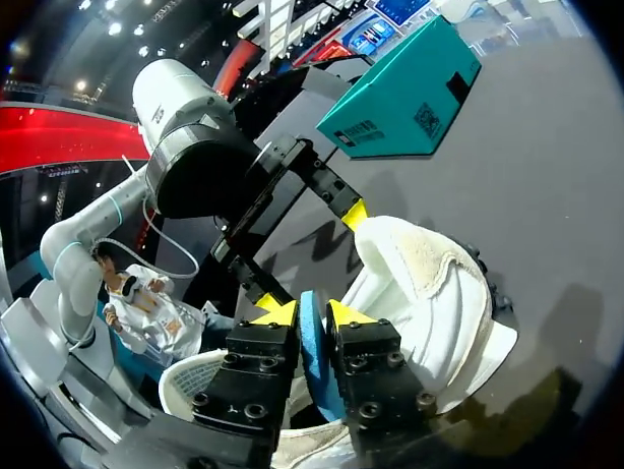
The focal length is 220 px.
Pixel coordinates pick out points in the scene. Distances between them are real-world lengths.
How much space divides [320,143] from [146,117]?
2483 mm

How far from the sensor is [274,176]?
16.2cm

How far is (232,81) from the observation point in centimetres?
484.3

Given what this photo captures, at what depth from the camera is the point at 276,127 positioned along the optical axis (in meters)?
2.273

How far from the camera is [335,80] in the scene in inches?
23.30

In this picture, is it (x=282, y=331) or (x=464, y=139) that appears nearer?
(x=282, y=331)

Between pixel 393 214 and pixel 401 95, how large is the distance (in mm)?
174

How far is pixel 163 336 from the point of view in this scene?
3.085ft

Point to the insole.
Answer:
(311, 361)

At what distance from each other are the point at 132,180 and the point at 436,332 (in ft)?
2.304

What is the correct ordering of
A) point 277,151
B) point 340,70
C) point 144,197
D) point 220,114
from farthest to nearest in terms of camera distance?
point 340,70 > point 144,197 > point 220,114 > point 277,151

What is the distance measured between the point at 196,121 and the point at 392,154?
34.8cm

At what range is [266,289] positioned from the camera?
17.7 centimetres

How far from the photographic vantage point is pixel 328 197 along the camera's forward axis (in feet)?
0.491

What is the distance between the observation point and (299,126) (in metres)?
2.310

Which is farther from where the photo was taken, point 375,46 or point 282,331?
point 375,46

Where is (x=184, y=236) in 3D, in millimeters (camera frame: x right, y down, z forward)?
(-1647, 42, 2442)

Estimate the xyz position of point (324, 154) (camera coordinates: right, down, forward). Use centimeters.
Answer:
(15.5, -97.2, 248.6)
